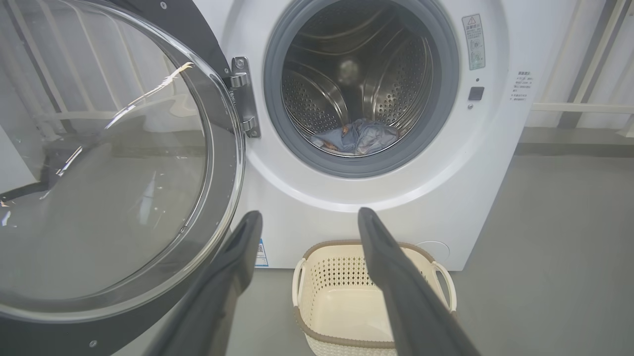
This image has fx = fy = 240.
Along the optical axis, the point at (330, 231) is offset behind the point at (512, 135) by 141 mm.
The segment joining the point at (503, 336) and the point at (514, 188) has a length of 666 mm.
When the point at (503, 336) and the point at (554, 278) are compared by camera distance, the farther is the point at (554, 278).
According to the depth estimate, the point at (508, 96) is 373 mm from the camera.
